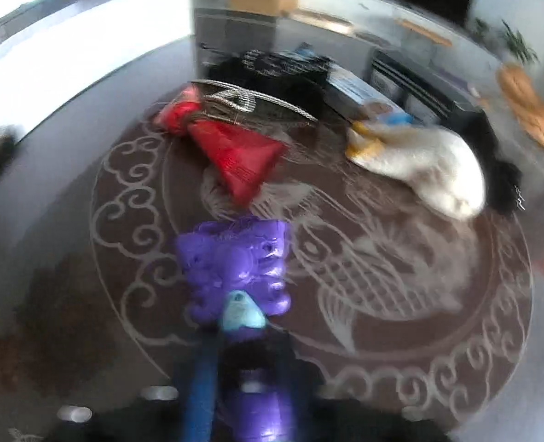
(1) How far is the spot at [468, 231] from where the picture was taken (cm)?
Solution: 16.9 cm
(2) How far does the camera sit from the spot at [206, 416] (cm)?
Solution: 6.5 cm
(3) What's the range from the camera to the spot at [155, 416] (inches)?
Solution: 2.3 in
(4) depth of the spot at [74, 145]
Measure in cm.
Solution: 19.1 cm
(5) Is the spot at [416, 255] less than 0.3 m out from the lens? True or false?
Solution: True
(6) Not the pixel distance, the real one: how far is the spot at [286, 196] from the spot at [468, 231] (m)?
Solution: 0.134 m
